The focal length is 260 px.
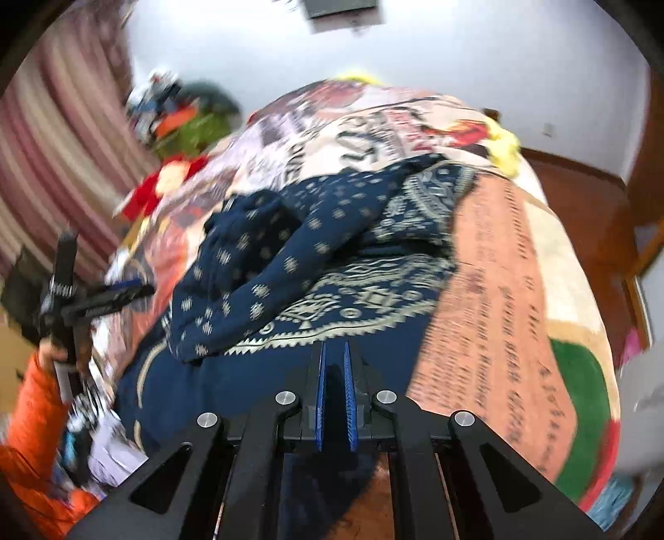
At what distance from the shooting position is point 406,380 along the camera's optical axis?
13.1 centimetres

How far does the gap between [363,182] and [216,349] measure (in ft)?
0.862

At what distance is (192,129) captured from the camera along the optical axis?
4.174ft

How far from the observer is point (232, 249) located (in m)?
0.198

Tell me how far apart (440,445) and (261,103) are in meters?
1.952

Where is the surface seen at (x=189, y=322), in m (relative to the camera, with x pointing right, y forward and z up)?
(-0.123, 0.189, -0.036)

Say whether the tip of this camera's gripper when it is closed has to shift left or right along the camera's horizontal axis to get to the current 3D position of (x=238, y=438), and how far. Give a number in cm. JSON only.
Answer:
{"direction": "left", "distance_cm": 3.1}

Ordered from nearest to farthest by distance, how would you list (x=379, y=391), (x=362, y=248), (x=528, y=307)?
(x=379, y=391), (x=528, y=307), (x=362, y=248)

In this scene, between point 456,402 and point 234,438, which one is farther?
point 456,402

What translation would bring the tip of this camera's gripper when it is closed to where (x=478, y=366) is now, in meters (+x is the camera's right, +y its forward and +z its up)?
(0.089, 0.005, -0.018)

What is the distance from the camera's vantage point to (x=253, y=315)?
179 millimetres

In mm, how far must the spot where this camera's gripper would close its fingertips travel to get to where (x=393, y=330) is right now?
44

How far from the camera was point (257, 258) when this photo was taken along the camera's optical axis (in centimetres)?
21.4

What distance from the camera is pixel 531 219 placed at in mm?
242

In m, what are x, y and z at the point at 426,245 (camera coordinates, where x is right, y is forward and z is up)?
(0.093, 0.245, 0.035)

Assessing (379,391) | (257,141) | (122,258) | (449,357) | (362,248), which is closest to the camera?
(379,391)

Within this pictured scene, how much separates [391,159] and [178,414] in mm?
446

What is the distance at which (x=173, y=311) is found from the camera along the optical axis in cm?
19.6

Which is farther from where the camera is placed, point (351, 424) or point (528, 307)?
point (528, 307)

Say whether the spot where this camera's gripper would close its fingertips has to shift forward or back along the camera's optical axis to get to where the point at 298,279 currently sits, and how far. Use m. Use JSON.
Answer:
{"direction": "forward", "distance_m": 0.075}

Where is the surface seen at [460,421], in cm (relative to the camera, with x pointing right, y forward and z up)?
(3.9, 6.3, -4.4)

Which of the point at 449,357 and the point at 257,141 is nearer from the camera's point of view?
the point at 449,357

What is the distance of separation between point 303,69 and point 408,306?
66.50 inches

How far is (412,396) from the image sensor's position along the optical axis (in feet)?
0.414

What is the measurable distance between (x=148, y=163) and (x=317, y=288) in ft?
6.537

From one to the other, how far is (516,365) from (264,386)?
6.40 inches

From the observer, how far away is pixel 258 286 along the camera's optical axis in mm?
187
